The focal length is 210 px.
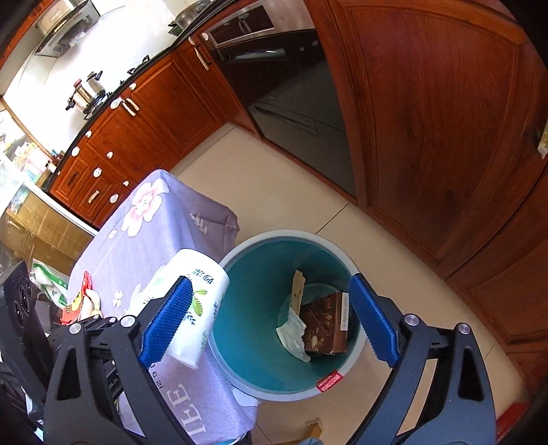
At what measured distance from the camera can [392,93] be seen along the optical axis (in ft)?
0.75

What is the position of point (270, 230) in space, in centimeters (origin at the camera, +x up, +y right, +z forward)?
(-3.9, -0.4, 84.5)

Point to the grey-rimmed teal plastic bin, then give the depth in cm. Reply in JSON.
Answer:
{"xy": [246, 342], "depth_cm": 32.3}

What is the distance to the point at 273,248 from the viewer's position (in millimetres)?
315

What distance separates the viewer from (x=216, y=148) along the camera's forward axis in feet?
4.36

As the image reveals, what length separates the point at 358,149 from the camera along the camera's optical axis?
0.41 meters

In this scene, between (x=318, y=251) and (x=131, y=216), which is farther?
(x=131, y=216)

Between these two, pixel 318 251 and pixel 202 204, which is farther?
pixel 202 204

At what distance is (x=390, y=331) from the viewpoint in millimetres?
63

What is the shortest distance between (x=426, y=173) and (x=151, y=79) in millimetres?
1358

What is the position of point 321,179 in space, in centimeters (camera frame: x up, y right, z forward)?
(15.3, 18.7, 76.2)

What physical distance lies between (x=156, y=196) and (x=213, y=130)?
109.3cm

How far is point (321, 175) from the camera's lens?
75.1cm

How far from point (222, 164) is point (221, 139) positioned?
0.29 meters

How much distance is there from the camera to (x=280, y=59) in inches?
14.53

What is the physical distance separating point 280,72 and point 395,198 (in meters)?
0.41

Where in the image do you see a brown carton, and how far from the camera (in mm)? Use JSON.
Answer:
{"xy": [325, 325], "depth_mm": 311}

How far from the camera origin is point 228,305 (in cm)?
32.8

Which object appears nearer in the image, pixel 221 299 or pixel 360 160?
pixel 221 299
